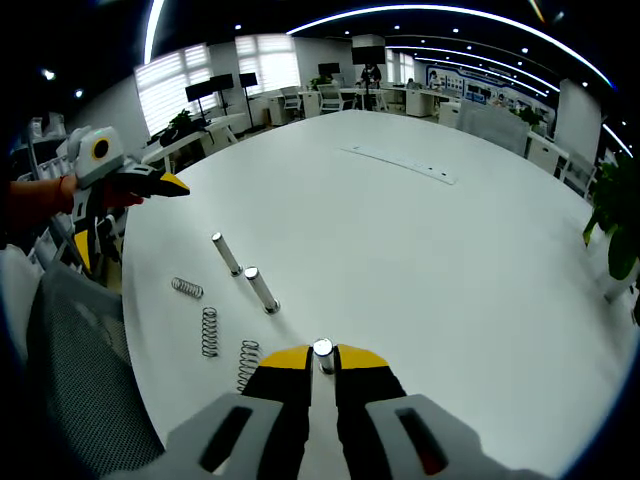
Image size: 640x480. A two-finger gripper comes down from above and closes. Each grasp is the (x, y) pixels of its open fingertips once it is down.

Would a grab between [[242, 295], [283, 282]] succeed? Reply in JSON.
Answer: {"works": true}

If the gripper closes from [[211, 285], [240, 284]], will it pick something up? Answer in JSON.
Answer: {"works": false, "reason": "misses"}

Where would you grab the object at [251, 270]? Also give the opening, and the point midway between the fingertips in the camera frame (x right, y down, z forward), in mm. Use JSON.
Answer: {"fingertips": [[246, 292], [281, 292]], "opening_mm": 35, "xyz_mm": [-55, 41, 184]}

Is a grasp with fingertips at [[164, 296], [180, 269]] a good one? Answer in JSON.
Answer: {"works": false, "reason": "misses"}

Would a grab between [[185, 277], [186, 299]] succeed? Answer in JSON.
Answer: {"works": false, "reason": "slips"}

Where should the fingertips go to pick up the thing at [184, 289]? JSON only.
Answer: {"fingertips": [[180, 299], [194, 277]]}

